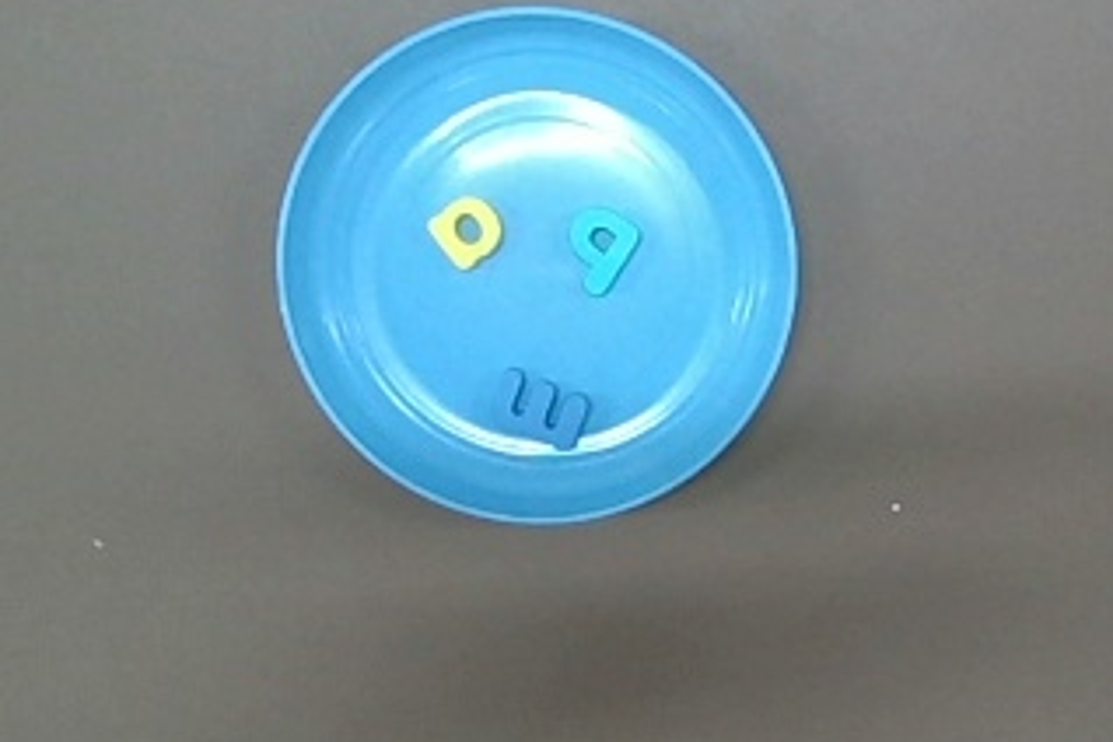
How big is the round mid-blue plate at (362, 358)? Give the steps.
Actual size ~ 19.9 cm
Edges: (278, 266), (799, 266)
Size in pixels = 799 - 278 = 521 px
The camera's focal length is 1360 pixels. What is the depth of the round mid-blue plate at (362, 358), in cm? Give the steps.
Distance = focal length * actual size / size in pixels = 1360 * 19.9 / 521 = 51.9 cm
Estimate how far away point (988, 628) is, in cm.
56.8
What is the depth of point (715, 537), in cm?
55.8
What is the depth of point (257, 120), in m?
0.53
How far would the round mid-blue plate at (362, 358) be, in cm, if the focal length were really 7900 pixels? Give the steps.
Distance = focal length * actual size / size in pixels = 7900 * 19.9 / 521 = 301.7 cm
